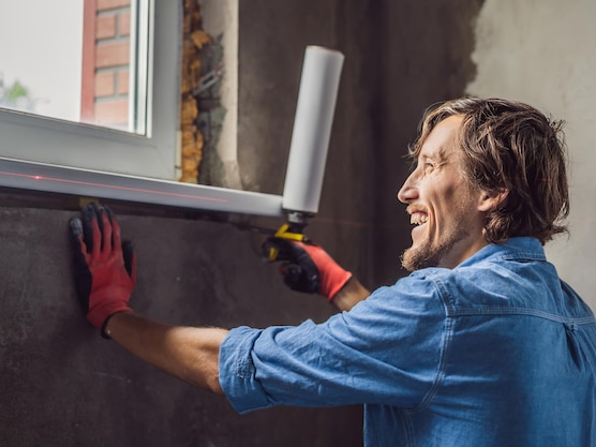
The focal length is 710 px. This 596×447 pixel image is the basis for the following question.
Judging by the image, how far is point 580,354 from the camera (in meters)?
1.21

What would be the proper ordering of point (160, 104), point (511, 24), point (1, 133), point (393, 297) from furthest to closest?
point (511, 24) → point (160, 104) → point (1, 133) → point (393, 297)

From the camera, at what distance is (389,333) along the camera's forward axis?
3.53ft

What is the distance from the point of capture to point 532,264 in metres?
1.21

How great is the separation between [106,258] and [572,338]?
871 mm

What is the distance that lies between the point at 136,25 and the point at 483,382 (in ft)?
3.79

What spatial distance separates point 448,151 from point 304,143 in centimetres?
44

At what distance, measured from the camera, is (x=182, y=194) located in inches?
60.7

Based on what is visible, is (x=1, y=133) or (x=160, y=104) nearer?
(x=1, y=133)

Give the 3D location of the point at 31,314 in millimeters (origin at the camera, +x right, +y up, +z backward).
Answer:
(-493, -168, -1317)

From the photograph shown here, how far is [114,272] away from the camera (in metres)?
1.40

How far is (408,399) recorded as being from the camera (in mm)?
1099

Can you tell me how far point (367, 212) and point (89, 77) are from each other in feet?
3.20

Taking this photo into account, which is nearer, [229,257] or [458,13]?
[229,257]

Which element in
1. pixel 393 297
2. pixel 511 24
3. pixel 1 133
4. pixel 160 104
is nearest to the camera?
pixel 393 297

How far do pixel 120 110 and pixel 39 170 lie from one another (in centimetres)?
45

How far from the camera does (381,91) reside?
2256mm

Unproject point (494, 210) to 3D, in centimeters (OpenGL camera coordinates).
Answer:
(35, 2, -127)

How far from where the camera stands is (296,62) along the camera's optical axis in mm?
2018

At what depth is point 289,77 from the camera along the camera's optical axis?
78.5 inches

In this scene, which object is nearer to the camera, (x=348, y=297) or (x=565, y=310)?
(x=565, y=310)

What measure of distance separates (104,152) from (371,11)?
42.9 inches

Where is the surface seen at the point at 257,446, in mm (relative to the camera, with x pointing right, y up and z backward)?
(-101, -560, -1791)
